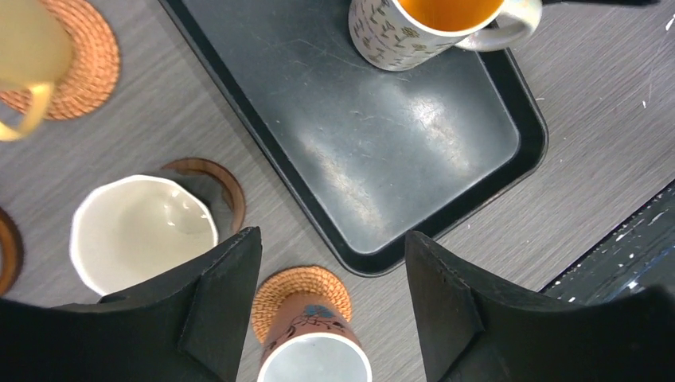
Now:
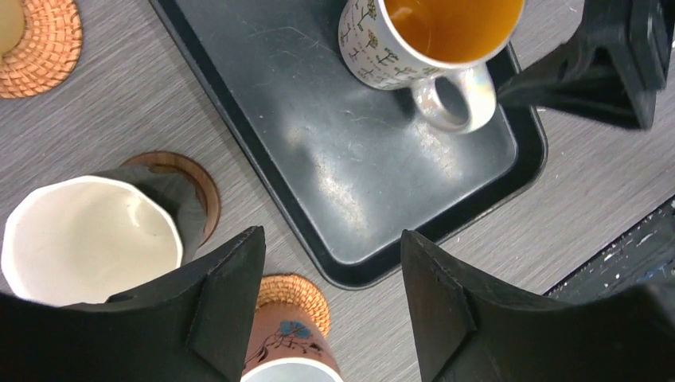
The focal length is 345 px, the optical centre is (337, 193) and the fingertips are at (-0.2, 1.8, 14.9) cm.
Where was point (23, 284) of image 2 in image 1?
[87, 274]
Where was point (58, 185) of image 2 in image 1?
[108, 187]
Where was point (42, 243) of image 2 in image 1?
[101, 236]
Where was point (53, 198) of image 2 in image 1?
[106, 198]
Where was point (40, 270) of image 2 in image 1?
[100, 261]
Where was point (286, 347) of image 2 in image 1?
[311, 324]
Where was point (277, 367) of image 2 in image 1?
[305, 340]
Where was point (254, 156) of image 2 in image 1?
[274, 157]
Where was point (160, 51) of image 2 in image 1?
[186, 69]
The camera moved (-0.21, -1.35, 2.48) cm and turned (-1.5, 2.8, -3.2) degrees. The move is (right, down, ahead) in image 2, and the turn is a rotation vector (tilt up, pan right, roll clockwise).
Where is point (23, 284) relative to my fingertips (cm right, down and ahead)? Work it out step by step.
Match in image 1: (87, 274)
Lens distortion: small
Corrected for the turn = (87, 274) rotated by (1.5, -2.8, 3.2) degrees = (58, 252)
Parallax in x = 58 − 23 = 35 px
Pixels from centre = 58 − 337 = -279 px
Depth = (focal length × move right − pixels from centre × move ahead) / parallax = (345 × (-0.21) − (-279) × 2.48) / 35 = (-72.45 − (-691.92)) / 35 = 619.47 / 35 = 17.7 cm
Right of the camera ≈ -16.3 cm
Down from the camera ≈ 4.7 cm
Offset = (right, down, depth) − fingertips = (-16.3, 4.7, 17.7) − (-0.2, 1.8, 14.9) = (-16.1, 2.9, 2.8) cm
Would the fingertips close on that exact spot? no
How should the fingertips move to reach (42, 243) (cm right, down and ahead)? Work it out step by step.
Match in image 1: (101, 236)
Lens distortion: small
Corrected for the turn = (101, 236) rotated by (1.5, -2.8, 3.2) degrees = (74, 214)
Parallax in x = 74 − 42 = 32 px
Pixels from centre = 74 − 337 = -263 px
Depth = (focal length × move right − pixels from centre × move ahead) / parallax = (345 × (-0.21) − (-263) × 2.48) / 32 = (-72.45 − (-652.24)) / 32 = 579.79 / 32 = 18.1 cm
Right of the camera ≈ -15.7 cm
Down from the camera ≈ 2.6 cm
Offset = (right, down, depth) − fingertips = (-15.7, 2.6, 18.1) − (-0.2, 1.8, 14.9) = (-15.5, 0.8, 3.2) cm
Would the fingertips close on that exact spot? no
